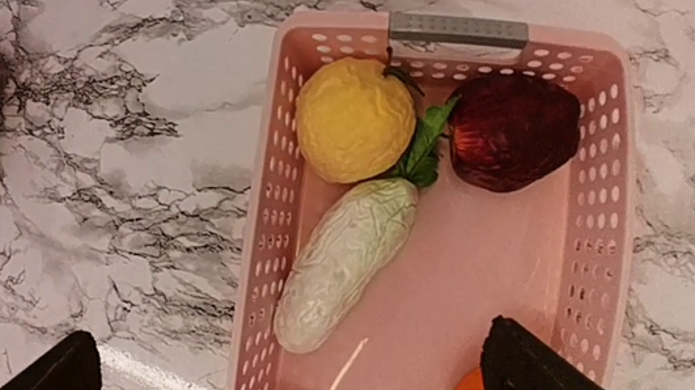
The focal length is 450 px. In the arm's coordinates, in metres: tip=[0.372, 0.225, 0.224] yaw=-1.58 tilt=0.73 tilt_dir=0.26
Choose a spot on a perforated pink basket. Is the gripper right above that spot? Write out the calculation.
Perforated pink basket: pixel (537, 255)
Spot straight below the gripper: (353, 286)
Gap right in the picture ≈ 0.124 m
Gap up in the picture ≈ 0.007 m
Picture right, in the arm's axes = (cos(yaw), sin(yaw)) = (cos(-1.58), sin(-1.58)) = (-0.009, -1.000)
Picture up, in the arm's axes = (-sin(yaw), cos(yaw)) = (1.000, -0.009)
Move = gap right * picture right + gap up * picture up = 0.124 * (-0.009, -1.000) + 0.007 * (1.000, -0.009) = (0.006, -0.124) m
Target = tip + move = (0.372, 0.225) + (0.006, -0.124) = (0.378, 0.101) m
Length of the move = sqrt(0.006^2 + (-0.124)^2) = 0.124 m
Lined up (within 0.02 m)? 0.124 >= 0.02, so no
